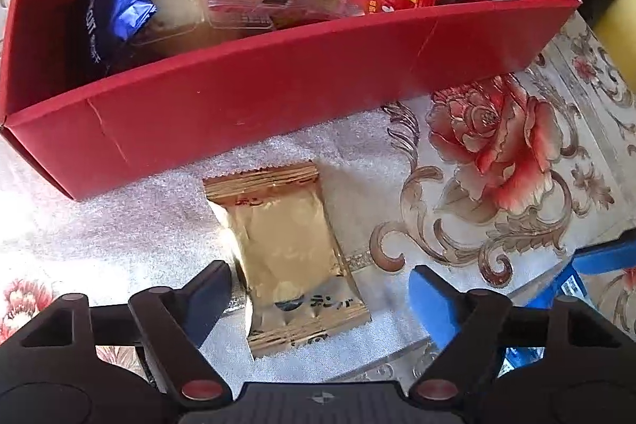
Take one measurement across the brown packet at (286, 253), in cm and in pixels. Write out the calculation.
True span: about 7.4 cm
Opposite edges: (263, 169), (312, 341)
Span in the image = sqrt((312 - 263)^2 + (341 - 169)^2) = 179 px
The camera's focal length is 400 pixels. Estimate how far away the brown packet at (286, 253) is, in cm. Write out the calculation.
Distance = focal length * true span / span in the image = 400 * 7.4 / 179 = 16.5 cm
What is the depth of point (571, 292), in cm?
16.9
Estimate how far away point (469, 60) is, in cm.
19.3
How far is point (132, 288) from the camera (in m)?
0.15
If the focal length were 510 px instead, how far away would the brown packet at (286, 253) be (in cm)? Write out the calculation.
Distance = focal length * true span / span in the image = 510 * 7.4 / 179 = 21.1 cm
